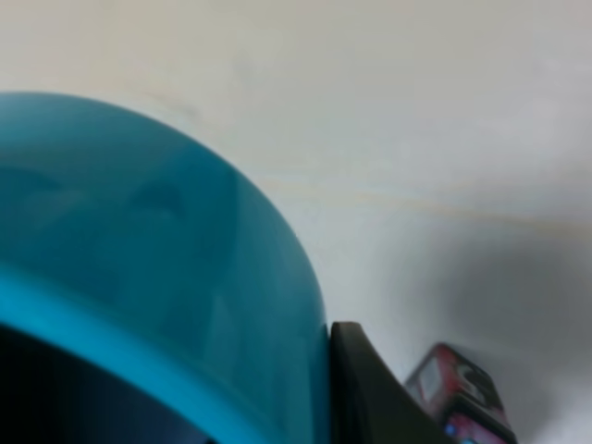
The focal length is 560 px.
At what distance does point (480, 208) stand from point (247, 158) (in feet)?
0.47

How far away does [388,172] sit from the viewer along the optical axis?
1.105ft

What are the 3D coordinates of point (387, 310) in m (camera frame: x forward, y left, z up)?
(0.352, -0.056, -0.055)

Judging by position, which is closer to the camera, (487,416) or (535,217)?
(487,416)

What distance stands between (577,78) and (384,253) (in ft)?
0.47

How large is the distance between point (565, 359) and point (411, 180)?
0.14m

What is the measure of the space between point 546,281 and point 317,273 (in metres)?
0.14

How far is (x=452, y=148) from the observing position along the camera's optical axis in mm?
329

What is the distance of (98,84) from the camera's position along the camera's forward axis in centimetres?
35.2

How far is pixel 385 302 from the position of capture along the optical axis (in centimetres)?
35.2

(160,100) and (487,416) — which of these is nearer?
(487,416)

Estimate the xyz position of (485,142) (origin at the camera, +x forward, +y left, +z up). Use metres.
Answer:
(0.326, -0.108, 0.046)

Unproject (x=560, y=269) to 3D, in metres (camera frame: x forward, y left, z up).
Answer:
(0.333, -0.153, -0.028)

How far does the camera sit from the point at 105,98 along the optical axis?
13.90 inches

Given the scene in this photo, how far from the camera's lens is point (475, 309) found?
1.130 ft

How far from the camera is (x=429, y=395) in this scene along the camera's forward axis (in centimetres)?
29.8

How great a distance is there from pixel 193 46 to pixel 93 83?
0.07m

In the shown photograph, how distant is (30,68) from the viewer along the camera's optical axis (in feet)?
1.17

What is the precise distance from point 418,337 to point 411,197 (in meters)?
0.09

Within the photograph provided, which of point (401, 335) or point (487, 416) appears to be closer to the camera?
point (487, 416)

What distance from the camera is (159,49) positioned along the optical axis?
13.49 inches
